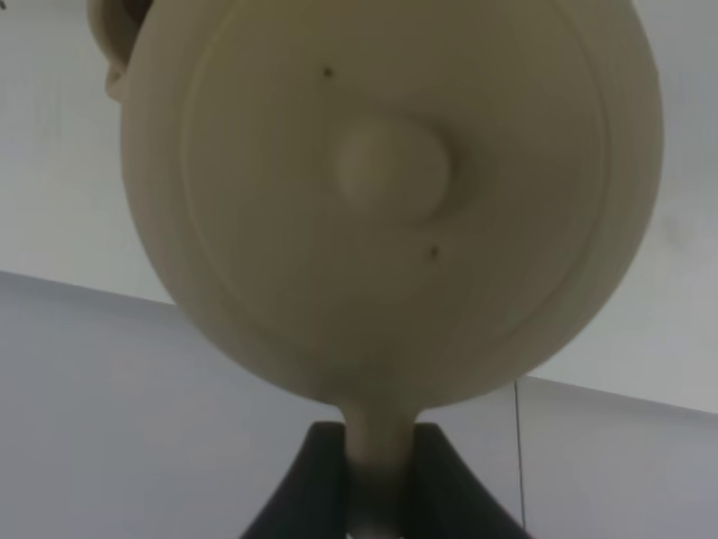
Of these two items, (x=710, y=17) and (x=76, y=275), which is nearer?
(x=710, y=17)

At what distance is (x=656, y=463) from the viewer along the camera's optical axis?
1.446ft

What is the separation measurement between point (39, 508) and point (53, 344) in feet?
0.315

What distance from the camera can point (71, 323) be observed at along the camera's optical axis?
1.241 feet

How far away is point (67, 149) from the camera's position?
0.287 m

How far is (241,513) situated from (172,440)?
0.066 m

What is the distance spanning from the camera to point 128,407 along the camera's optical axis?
0.399 m

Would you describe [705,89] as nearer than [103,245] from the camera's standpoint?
Yes

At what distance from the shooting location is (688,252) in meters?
0.312

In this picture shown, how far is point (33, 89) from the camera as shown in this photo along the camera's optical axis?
26.4 centimetres

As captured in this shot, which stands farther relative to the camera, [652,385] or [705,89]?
[652,385]

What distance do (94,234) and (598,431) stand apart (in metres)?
0.319

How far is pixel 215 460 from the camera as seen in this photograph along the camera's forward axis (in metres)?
0.421

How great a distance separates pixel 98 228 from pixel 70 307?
0.070 metres

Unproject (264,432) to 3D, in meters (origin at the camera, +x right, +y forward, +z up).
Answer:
(-0.058, 0.426, -0.104)

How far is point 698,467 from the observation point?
1.467 ft

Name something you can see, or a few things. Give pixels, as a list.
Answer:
- squat light-tan clay teapot (393,191)

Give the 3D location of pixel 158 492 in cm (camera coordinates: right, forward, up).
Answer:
(-11.9, 41.3, -13.6)
